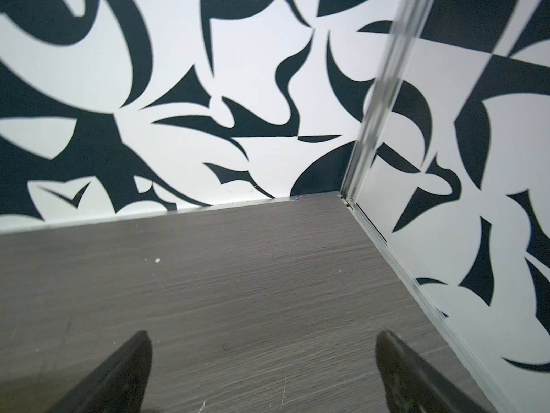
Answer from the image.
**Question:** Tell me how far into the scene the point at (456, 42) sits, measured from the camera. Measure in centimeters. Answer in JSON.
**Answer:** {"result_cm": 33.2}

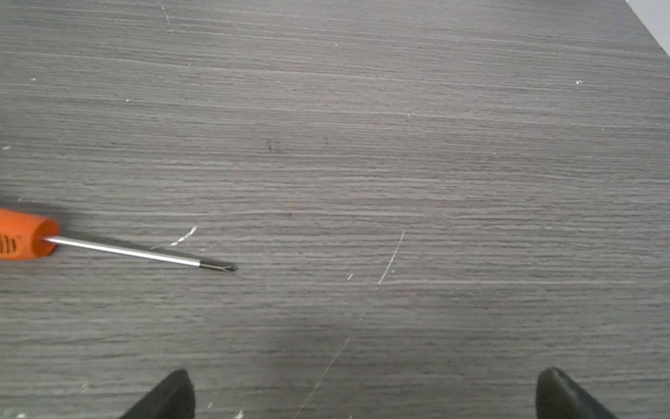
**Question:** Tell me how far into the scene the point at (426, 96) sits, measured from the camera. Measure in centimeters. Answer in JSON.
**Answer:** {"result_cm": 21.8}

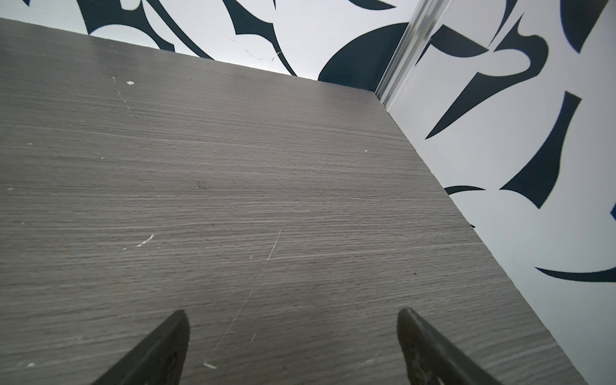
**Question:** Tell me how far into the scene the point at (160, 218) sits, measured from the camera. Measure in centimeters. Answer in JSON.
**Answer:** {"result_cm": 16.7}

